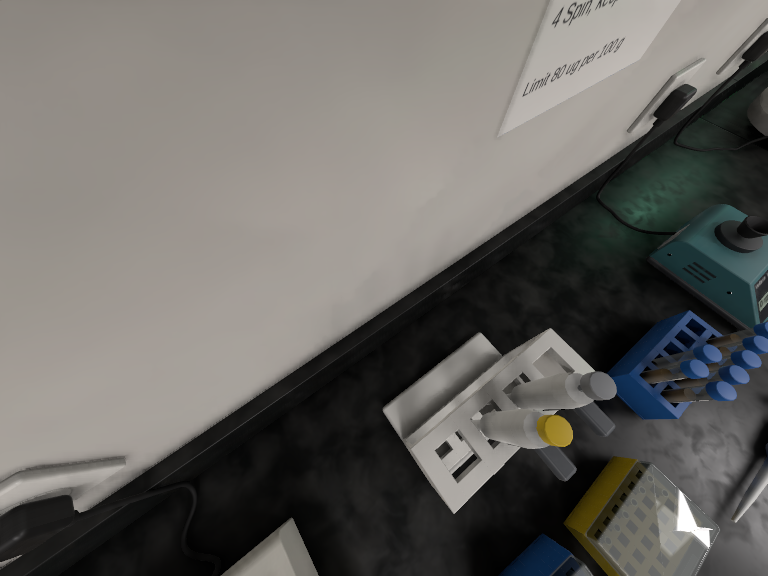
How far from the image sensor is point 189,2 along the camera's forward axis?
7.8 centimetres

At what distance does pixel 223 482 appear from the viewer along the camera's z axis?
0.37 m

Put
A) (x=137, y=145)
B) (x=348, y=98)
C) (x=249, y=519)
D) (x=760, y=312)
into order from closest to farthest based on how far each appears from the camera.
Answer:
1. (x=137, y=145)
2. (x=348, y=98)
3. (x=249, y=519)
4. (x=760, y=312)

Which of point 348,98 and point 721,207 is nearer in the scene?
point 348,98

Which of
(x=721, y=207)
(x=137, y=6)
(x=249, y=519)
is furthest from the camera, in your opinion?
(x=721, y=207)

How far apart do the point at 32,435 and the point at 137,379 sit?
0.187 feet

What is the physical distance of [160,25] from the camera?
0.08m

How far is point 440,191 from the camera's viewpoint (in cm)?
24.1

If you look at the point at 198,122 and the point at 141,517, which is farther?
the point at 141,517

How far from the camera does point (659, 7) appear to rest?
0.23 meters

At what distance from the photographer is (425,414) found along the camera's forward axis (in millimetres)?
393

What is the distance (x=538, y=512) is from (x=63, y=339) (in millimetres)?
493

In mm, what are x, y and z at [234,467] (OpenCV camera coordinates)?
(-205, 246, 376)

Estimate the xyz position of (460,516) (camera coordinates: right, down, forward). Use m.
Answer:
(0.098, 0.293, 0.351)

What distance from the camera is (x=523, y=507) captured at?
0.35m

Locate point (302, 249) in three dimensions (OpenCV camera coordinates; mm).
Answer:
(-56, -26, 188)

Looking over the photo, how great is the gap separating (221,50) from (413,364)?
412 millimetres

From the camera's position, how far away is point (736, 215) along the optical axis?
472 mm

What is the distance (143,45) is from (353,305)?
0.25 m

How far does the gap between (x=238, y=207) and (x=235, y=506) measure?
1.348ft

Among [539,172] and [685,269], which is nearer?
[539,172]

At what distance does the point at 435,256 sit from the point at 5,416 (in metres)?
0.36

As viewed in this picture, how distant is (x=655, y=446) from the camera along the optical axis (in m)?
0.38
